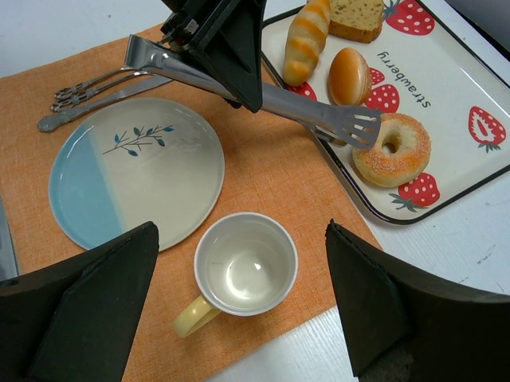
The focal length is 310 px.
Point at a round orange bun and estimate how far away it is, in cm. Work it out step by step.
Position in the image: (351, 75)
Endpoints: (328, 76), (370, 76)
Size in the image = 370 - 328 = 42 px
Physical size ≈ 5.6 cm
Distance = focal length × physical size / size in the image = 310 × 5.6 / 42 = 41.3 cm
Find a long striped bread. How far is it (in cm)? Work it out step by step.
Position in the image: (305, 36)
Endpoints: (286, 37), (324, 46)
Size in the image = √((324 - 286)² + (46 - 37)²) = 39 px
Physical size ≈ 5.3 cm
Distance = focal length × physical size / size in the image = 310 × 5.3 / 39 = 42.1 cm
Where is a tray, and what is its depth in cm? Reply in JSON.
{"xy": [462, 87], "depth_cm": 42.6}
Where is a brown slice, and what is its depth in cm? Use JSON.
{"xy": [355, 16], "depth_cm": 44.5}
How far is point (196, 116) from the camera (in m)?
0.399
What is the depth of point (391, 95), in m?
0.424
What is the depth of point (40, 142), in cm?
39.8
